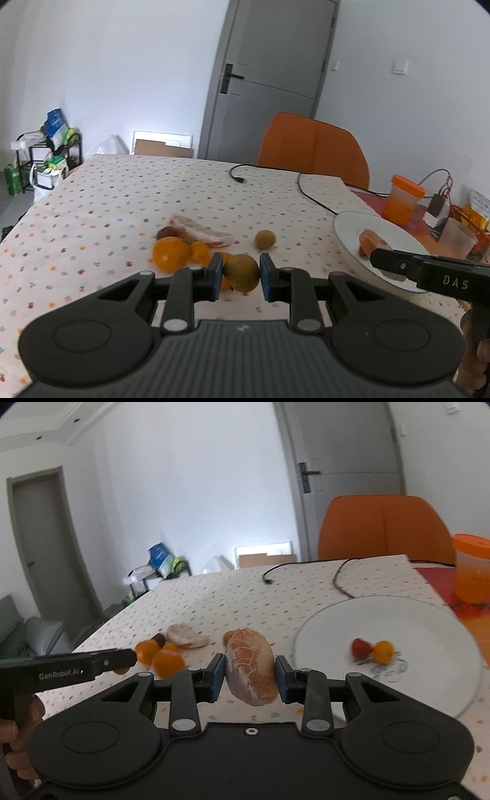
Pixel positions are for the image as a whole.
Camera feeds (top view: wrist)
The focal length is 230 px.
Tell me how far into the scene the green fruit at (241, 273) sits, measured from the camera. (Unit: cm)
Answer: 12.8
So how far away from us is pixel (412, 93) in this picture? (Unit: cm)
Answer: 80.4
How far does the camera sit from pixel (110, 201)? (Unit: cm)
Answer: 31.5
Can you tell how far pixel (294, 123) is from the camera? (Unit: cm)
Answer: 78.7
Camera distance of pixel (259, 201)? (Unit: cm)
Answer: 42.3
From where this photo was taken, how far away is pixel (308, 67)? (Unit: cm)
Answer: 153.8
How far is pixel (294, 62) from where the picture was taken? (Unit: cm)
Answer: 150.6
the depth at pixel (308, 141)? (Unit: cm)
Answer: 81.4
